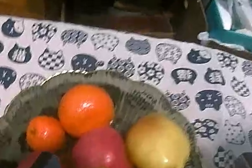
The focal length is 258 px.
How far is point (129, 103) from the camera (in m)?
0.354
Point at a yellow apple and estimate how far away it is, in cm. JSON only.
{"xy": [157, 145], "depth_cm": 25.7}
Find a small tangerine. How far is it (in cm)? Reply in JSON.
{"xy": [45, 132], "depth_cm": 27.6}
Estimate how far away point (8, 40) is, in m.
0.366
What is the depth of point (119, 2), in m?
0.868
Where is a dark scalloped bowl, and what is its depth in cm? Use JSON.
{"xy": [3, 132], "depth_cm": 29.4}
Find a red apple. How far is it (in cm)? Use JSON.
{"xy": [102, 152], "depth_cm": 24.7}
